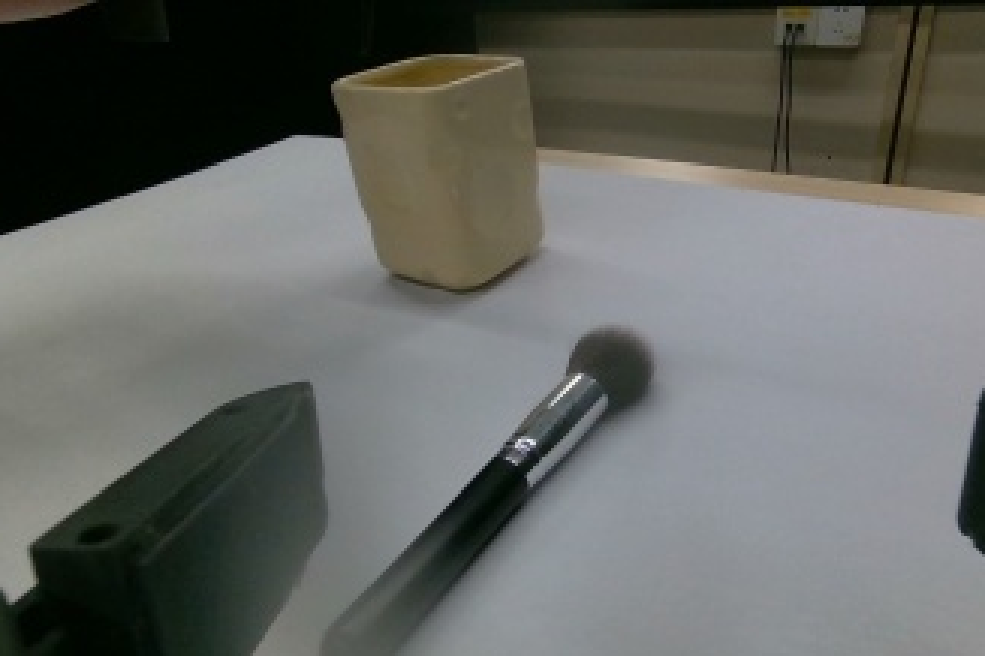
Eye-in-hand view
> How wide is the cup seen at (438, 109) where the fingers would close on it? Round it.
I'd say 10 centimeters.
